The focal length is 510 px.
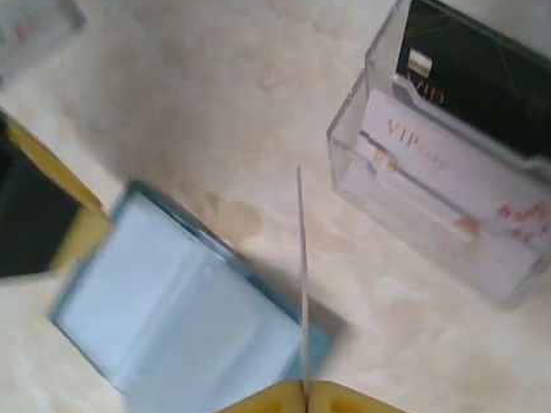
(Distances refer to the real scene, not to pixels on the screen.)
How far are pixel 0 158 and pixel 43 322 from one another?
160mm

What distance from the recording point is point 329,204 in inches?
10.25

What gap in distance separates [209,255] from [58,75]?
179 millimetres

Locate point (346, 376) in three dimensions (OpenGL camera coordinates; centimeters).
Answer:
(3.5, -8.3, -24.3)

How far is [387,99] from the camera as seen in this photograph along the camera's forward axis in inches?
8.14

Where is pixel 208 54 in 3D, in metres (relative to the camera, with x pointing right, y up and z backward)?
(-0.039, 0.091, -0.306)

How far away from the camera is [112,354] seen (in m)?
0.294

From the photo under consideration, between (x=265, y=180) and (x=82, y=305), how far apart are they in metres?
0.136

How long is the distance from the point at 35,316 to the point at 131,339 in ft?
0.268

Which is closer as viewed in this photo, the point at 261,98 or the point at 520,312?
the point at 520,312

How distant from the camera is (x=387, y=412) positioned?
0.075m

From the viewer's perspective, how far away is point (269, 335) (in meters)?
0.254

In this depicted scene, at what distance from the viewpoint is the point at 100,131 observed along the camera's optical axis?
33.0cm

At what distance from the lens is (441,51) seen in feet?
0.649

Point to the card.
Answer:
(303, 269)

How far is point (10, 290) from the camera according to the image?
1.115 ft

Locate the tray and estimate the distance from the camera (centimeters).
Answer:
[498, 149], 18.4 centimeters

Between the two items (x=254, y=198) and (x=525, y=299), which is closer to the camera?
(x=525, y=299)
